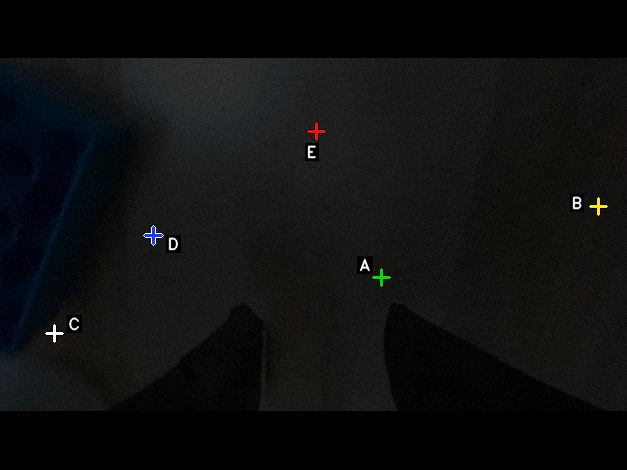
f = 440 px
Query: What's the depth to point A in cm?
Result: 11.8 cm
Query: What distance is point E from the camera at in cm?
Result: 10.6 cm
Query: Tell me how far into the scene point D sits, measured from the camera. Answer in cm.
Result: 11.6 cm
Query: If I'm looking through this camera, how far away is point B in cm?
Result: 11.1 cm
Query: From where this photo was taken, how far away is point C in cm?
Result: 12.6 cm
